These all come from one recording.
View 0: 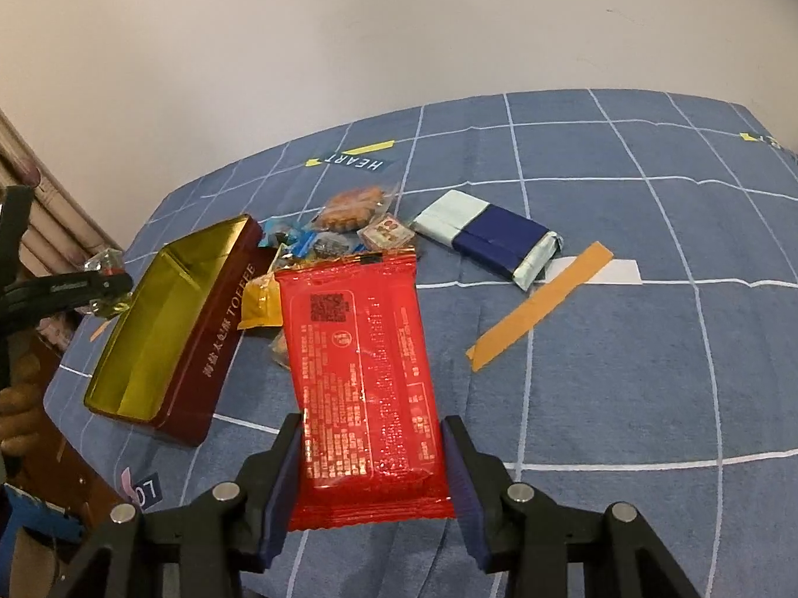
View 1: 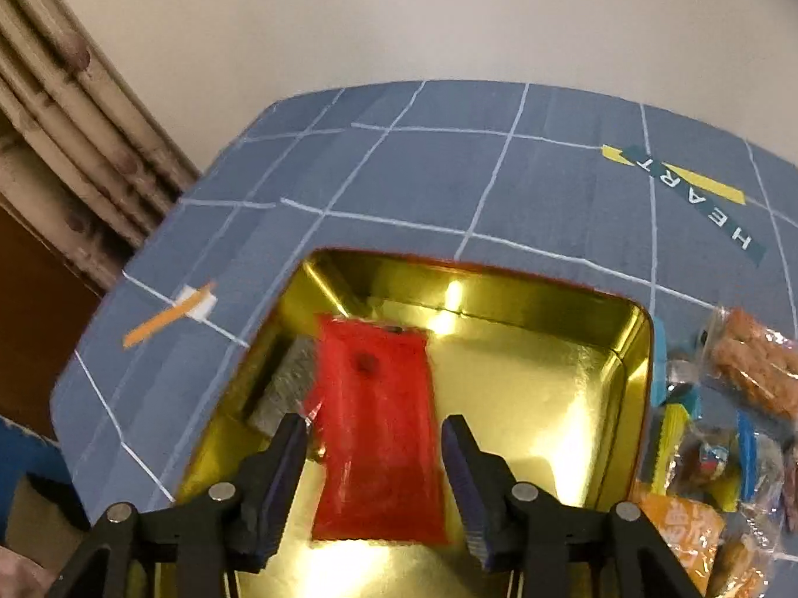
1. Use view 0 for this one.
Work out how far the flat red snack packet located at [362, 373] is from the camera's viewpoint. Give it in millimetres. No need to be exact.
125 mm
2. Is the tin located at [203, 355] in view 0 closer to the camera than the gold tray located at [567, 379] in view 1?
no
